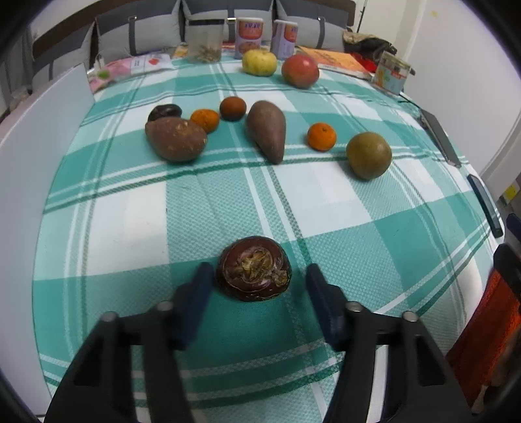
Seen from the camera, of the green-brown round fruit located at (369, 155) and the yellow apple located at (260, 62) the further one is the yellow apple.
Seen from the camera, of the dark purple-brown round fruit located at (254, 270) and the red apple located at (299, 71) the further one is the red apple.
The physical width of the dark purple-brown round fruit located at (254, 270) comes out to 4.3 cm.
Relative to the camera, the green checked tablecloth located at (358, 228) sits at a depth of 15.5 cm.
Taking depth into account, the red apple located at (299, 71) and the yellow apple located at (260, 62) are 7.9 cm apart.
